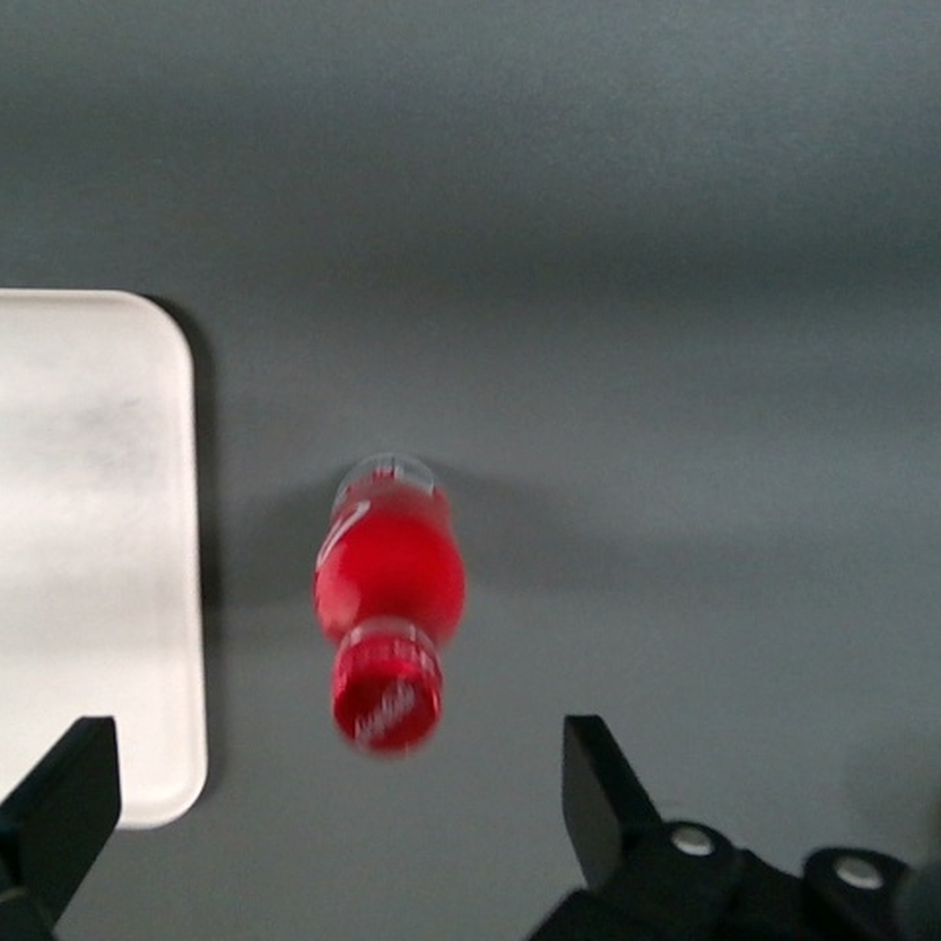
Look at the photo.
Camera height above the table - 34.4 cm
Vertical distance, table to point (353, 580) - 12.9 cm
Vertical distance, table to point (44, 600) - 0.0 cm
